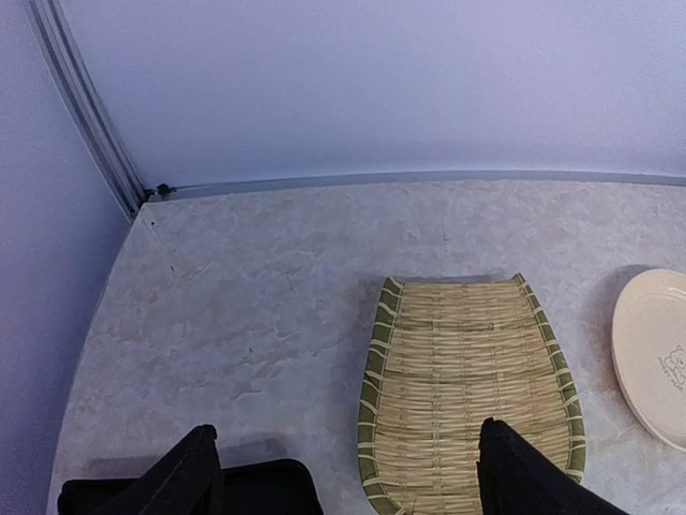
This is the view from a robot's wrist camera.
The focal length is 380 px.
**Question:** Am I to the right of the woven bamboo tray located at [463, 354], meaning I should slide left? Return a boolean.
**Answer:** false

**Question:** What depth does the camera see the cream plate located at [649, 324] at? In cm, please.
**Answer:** 29.0 cm

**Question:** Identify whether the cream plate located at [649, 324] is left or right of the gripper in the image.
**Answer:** right

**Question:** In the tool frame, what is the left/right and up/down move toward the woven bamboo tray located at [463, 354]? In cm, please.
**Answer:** 9.8 cm to the right; 11.3 cm down

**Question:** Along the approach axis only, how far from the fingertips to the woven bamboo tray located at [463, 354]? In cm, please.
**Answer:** 16.6 cm

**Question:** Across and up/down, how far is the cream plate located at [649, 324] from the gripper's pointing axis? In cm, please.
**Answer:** 30.6 cm to the right; 10.0 cm down

